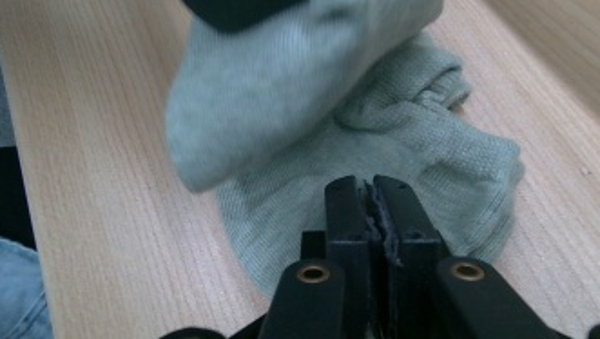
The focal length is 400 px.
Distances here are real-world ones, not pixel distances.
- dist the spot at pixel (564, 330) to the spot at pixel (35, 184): 0.169 meters.
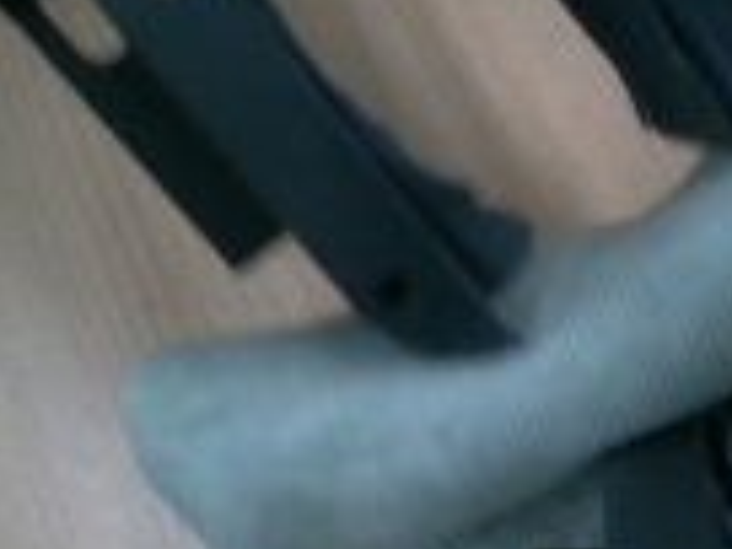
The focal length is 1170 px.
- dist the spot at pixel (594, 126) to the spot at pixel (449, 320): 0.070 meters.
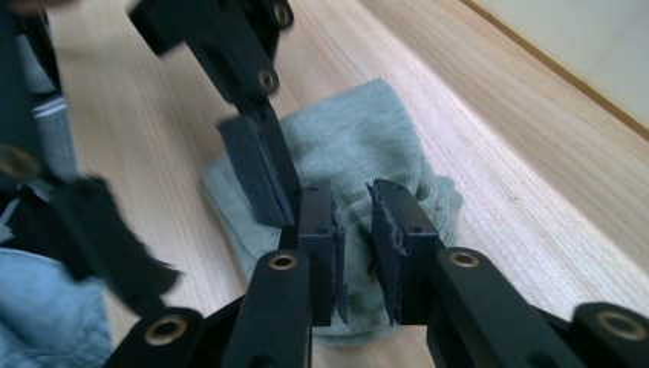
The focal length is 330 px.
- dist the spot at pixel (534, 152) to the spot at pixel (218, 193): 0.126 meters.
